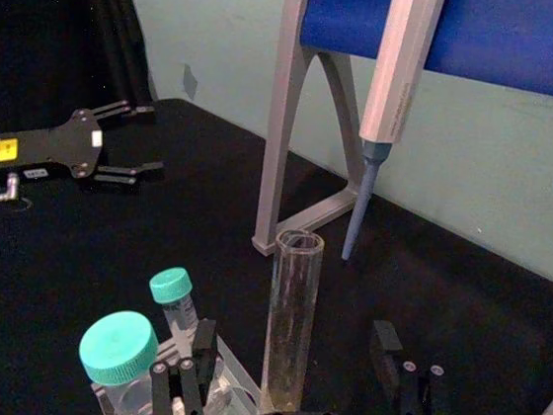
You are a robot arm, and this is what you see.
(1) Give me the range from the camera to point 195,258. Report lengths in centimetres. No need to be exact. Write numbers in words.
Solution: forty-two centimetres
(2) Could you check which is nearer to the camera, point 28,227 or point 157,312?
Solution: point 157,312
(3) quick q: point 213,171 under 88 centimetres from the cam?
Solution: yep
(4) What is the Euclidean distance between point 28,227 and point 195,258? Report lengths in centimetres. No need to be exact. Write numbers in words.
Solution: twenty-three centimetres
(5) Point 399,202 closer than point 130,81?
Solution: yep
(6) does the camera sit more than 20 centimetres from point 461,171
Solution: yep
(7) How far is point 213,171 away from point 130,81? Report lengths in centimetres. No need to be exact. Write numbers in words.
Solution: fifty centimetres
